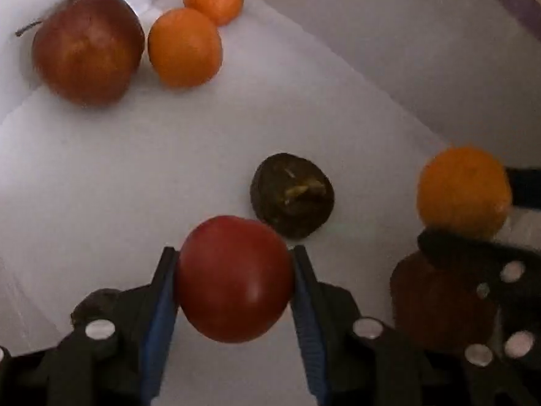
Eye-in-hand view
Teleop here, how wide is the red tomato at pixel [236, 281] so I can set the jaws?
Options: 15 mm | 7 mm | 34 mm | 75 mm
34 mm
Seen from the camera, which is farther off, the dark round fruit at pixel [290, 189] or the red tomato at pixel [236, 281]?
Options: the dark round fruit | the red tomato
the dark round fruit
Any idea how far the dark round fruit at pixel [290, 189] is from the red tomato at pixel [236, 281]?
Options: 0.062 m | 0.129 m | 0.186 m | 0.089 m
0.089 m
